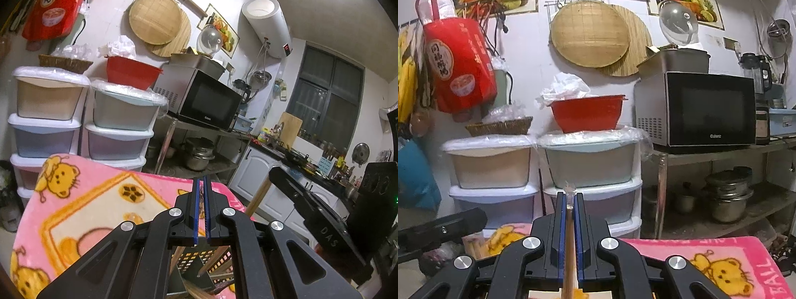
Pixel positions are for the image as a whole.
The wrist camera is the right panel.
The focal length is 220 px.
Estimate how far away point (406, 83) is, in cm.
84.9
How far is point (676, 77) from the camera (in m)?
0.660
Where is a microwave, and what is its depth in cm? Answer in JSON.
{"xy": [707, 109], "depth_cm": 65.4}
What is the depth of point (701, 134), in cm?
66.7
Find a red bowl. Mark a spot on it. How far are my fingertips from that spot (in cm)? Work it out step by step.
Where the fingertips would meet: pixel (571, 206), depth ≈ 12.9 cm
Red bowl: pixel (588, 116), depth ≈ 72.1 cm
Forward = object depth - fingertip depth = 72.1 - 12.9 = 59.2 cm
Right of the fingertips ≈ 6.1 cm
Down from the fingertips ≈ -13.4 cm
Straight-line distance = √(forward² + right² + down²) = √(59.2² + 6.1² + (-13.4)²) = 61.0 cm
